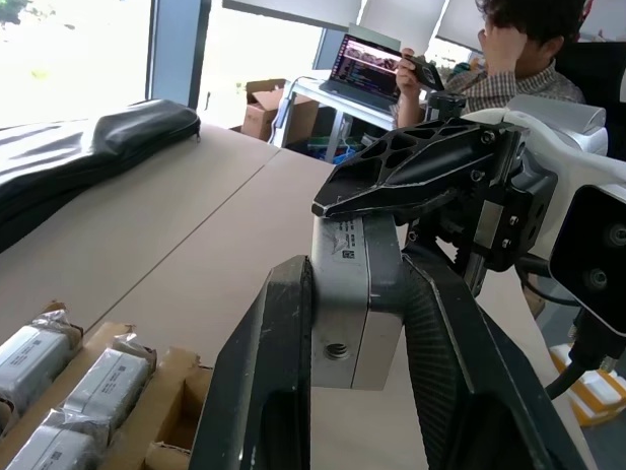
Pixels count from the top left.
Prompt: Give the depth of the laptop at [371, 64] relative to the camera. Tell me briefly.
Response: From where the picture was taken, the laptop at [371, 64] is about 1.364 m away.

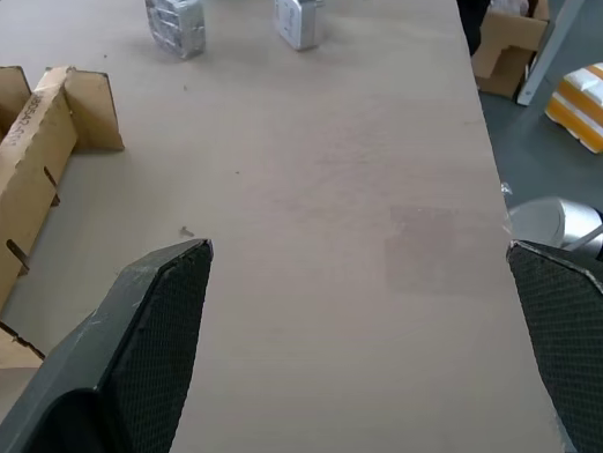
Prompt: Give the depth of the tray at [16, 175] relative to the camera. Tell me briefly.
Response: From where the picture was taken, the tray at [16, 175] is about 0.207 m away.

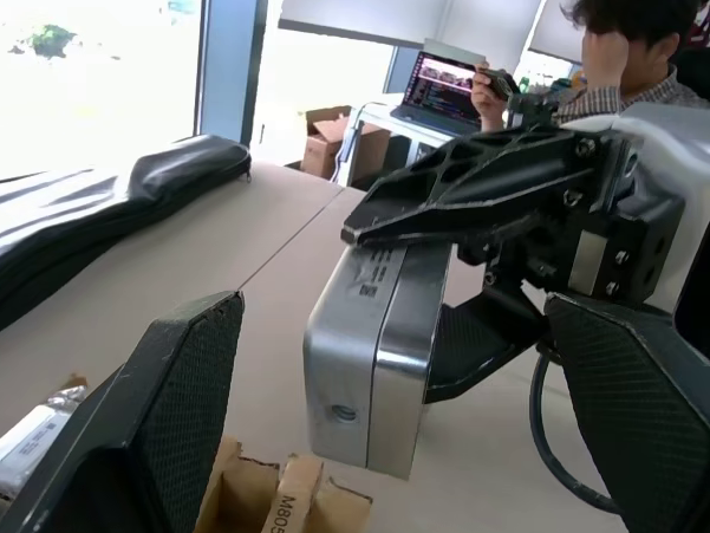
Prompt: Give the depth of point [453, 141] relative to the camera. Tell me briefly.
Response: From where the picture was taken, point [453, 141] is about 0.122 m away.

